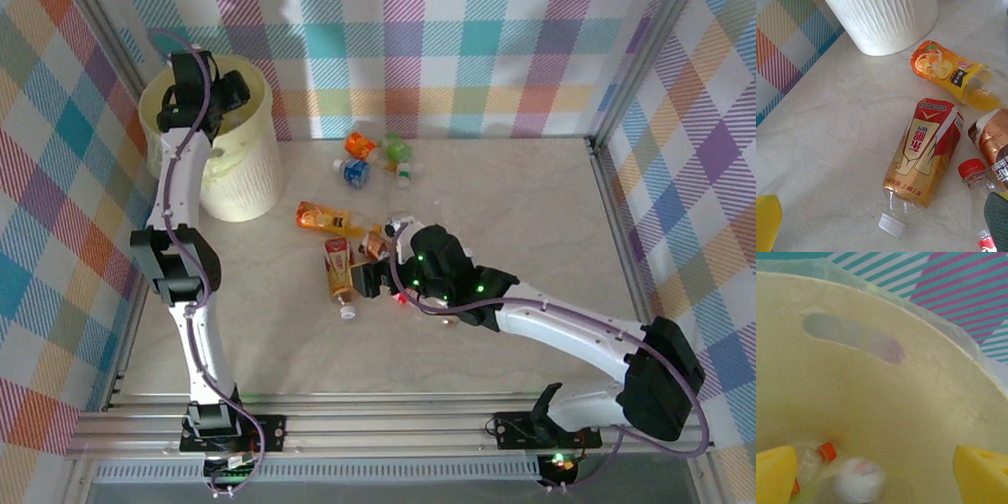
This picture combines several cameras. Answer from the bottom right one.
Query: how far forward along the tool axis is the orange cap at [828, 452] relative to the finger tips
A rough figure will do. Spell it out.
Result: seventeen centimetres
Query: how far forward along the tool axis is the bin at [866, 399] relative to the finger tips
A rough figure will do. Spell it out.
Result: twelve centimetres
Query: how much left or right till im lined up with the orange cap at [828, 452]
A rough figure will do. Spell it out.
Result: seven centimetres to the left
